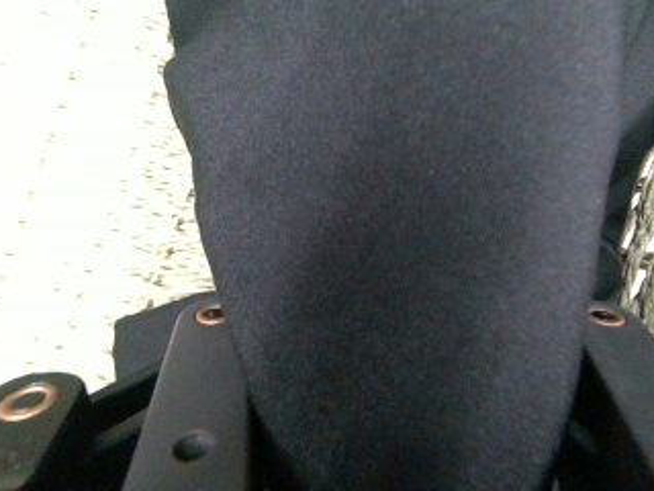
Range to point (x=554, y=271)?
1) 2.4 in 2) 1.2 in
1) 2.4 in
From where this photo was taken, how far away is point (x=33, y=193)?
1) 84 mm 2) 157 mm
2) 157 mm
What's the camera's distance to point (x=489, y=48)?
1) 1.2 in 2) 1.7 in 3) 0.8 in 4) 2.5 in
4) 2.5 in
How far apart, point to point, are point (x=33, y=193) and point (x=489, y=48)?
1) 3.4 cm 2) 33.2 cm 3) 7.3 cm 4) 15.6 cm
4) 15.6 cm
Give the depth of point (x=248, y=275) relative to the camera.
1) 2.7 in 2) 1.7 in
1) 2.7 in
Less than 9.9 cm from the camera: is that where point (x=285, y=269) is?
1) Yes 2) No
1) Yes
